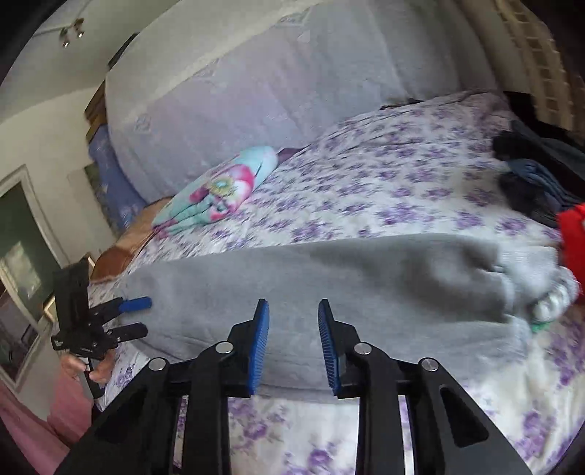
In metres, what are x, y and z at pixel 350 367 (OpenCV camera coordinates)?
(0.020, 0.041, 0.068)

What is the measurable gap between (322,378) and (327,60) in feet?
2.99

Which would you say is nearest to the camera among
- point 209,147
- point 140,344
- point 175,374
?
point 175,374

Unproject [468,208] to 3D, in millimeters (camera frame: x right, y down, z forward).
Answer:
(273, -64, 269)

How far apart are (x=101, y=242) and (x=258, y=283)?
1836 millimetres

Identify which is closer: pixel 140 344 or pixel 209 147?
pixel 140 344

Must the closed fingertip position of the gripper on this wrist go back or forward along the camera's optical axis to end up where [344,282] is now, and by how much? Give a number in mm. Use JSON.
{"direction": "forward", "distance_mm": 91}

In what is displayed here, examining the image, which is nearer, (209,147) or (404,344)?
(404,344)

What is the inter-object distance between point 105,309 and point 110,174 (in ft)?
5.00

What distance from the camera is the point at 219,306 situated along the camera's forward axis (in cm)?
27.2

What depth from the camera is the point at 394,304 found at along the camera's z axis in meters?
0.19

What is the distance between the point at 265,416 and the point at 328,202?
16.34 inches

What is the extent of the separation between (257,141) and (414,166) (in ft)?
2.21

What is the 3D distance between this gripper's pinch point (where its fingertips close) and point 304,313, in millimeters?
96

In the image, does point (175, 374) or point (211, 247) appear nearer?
point (175, 374)

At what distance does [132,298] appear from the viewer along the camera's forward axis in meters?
0.34

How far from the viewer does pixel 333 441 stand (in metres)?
0.12

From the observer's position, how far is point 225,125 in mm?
854

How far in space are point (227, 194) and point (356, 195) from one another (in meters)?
0.36

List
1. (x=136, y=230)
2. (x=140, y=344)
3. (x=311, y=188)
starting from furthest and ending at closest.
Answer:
(x=136, y=230), (x=311, y=188), (x=140, y=344)

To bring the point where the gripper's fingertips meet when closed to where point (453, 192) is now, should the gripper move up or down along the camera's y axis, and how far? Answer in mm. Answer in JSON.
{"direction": "up", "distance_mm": 139}

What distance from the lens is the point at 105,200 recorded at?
1287 millimetres

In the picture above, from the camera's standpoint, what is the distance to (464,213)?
0.874 ft

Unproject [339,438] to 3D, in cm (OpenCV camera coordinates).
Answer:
(3.4, 14.0, 12.0)

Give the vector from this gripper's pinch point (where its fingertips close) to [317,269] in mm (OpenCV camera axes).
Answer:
(25, -15, 110)

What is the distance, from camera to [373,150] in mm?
621

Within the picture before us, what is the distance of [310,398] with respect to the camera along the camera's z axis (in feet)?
0.52
